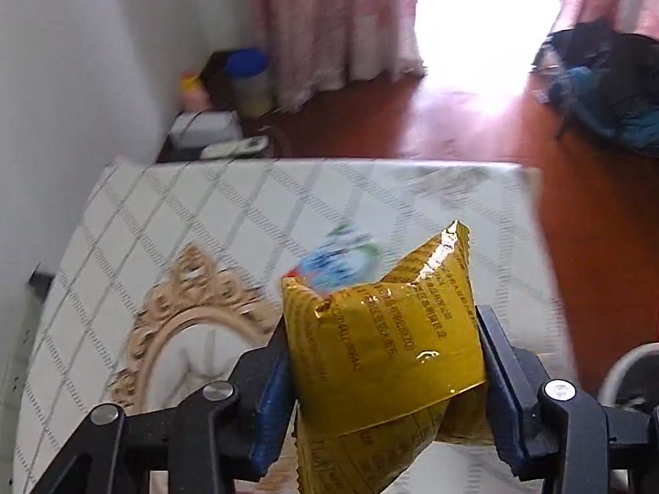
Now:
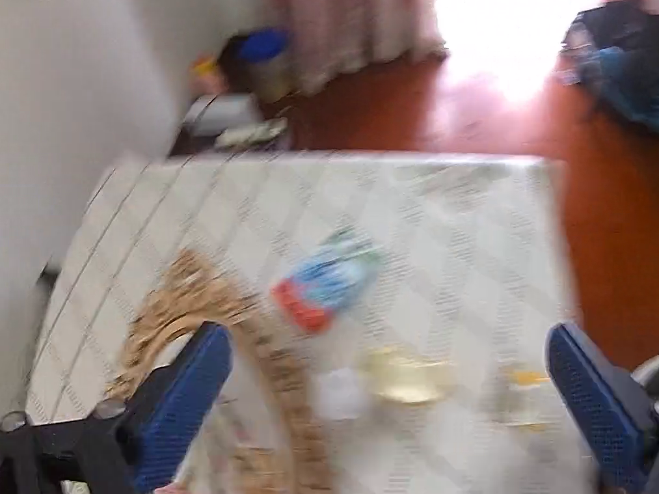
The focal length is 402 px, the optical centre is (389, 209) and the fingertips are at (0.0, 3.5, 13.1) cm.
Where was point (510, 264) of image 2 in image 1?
[500, 256]
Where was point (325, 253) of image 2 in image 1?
[330, 244]
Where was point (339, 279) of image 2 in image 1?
[345, 267]
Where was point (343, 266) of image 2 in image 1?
[347, 256]
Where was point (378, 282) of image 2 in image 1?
[379, 272]
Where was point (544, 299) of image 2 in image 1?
[532, 290]
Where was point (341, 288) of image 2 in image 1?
[347, 276]
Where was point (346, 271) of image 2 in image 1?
[350, 261]
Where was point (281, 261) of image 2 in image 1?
[283, 255]
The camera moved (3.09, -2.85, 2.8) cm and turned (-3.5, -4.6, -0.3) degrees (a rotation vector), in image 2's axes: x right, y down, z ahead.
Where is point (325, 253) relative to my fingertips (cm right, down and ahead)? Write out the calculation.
In image 1: (330, 244)
Lens distortion: small
Without the rotation = (330, 244) rotated by (3.5, 4.6, 0.3) degrees = (363, 219)
Parallax in x = 363 − 325 = 38 px
Pixels from centre = 363 − 389 = -26 px
Depth = (focal length × move right − pixels from centre × move ahead) ÷ parallax = (402 × 3.09 − (-26) × 2.8) ÷ 38 = (1242.18 − (-72.8)) ÷ 38 = 1314.98 ÷ 38 = 34.6 cm
Right of the camera ≈ -5.6 cm
Down from the camera ≈ 3.9 cm
From the fingertips = (right, down, depth) − fingertips = (-5.6, 3.9, 34.6) − (0.0, 3.5, 13.1) = (-5.6, 0.4, 21.5) cm
Would the fingertips close on that exact spot? no
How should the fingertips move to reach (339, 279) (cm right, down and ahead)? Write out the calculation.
In image 1: (345, 267)
Lens distortion: small
Without the rotation = (345, 267) rotated by (3.5, 4.6, 0.3) degrees = (377, 242)
Parallax in x = 377 − 339 = 38 px
Pixels from centre = 377 − 389 = -12 px
Depth = (focal length × move right − pixels from centre × move ahead) ÷ parallax = (402 × 3.09 − (-12) × 2.8) ÷ 38 = (1242.18 − (-33.6)) ÷ 38 = 1275.78 ÷ 38 = 33.6 cm
Right of the camera = (x − centre x) × depth ÷ focal length = (339 − 389) × 33.6 ÷ 402 = -4.2 cm
Down from the camera = (y − centre y) × depth ÷ focal length = (279 − 209) × 33.6 ÷ 402 = 5.9 cm
From the fingertips = (right, down, depth) − fingertips = (-4.2, 5.9, 33.6) − (0.0, 3.5, 13.1) = (-4.2, 2.4, 20.5) cm
Would the fingertips close on that exact spot? no
